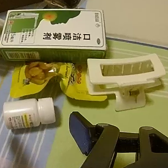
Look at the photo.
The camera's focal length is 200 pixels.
Question: Estimate how far from the lens the little white bottle at (29, 114) is. [mm] Digits only.
Answer: 178

Question: Check whether the distance from the camera to pixel (89, 80) is below 130mm. (Y/N)
Answer: N

Question: what depth is pixel (131, 67) at
[mm] Digits only.
Answer: 214

Question: If I'm looking through this camera, how far away is pixel (112, 28) in mm? Digits only.
Answer: 275

Question: Can you tell how far pixel (78, 19) is from the camera in mm? Digits only.
Answer: 216

Question: Tell me the distance from the viewpoint to pixel (145, 144). [mm] Digits only.
Answer: 81

Question: What's the distance to pixel (132, 11) from the camera position in mm? Digits only.
Answer: 297

